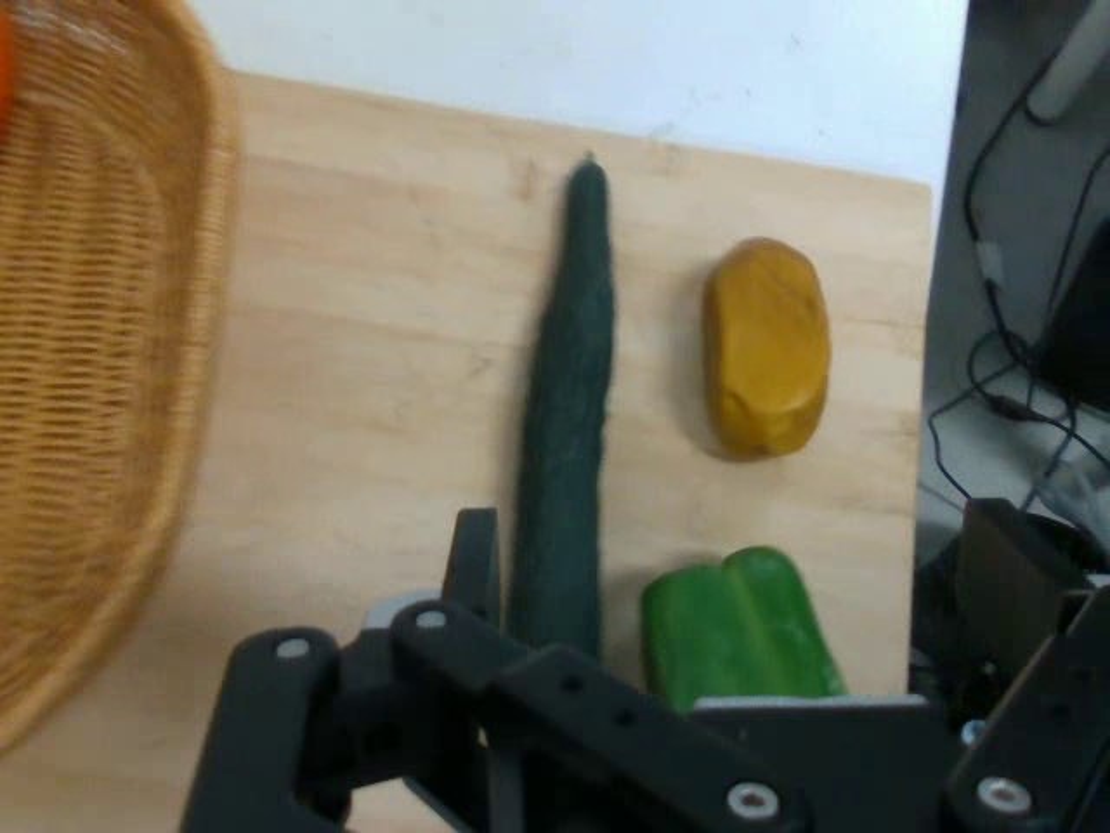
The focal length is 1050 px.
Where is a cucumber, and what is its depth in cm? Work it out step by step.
Pixel: (564, 436)
Edges: (525, 404), (606, 408)
Apparent span = √((606 - 525)² + (408 - 404)²) = 81 px
Real span ≈ 3.3 cm
Distance from the camera = focal length × real span / apparent span = 1050 × 3.3 / 81 = 42.8 cm
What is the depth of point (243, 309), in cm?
45.6
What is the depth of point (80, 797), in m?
0.379
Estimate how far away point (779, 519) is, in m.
0.436
